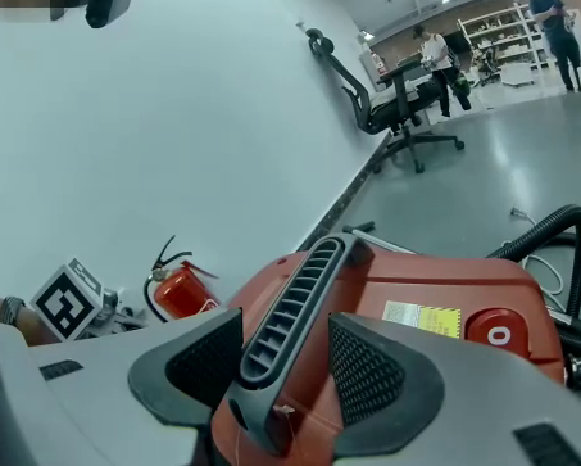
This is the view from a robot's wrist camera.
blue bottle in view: no
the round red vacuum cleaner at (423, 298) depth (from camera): 110 mm
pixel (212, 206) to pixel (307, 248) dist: 490 mm
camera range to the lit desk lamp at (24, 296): not found
